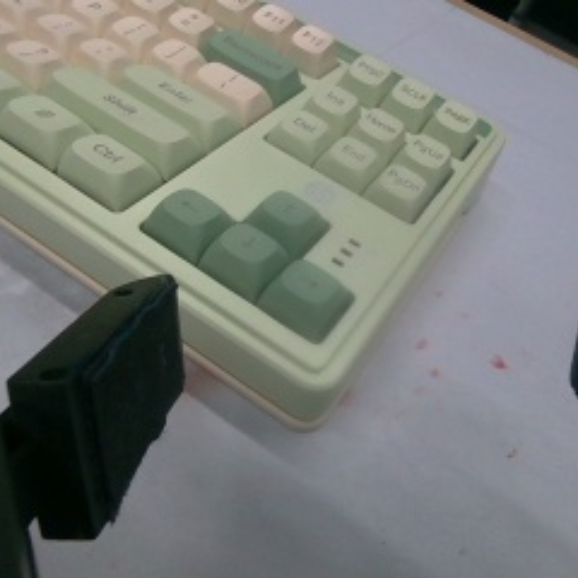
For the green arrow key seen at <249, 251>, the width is 1.7cm.
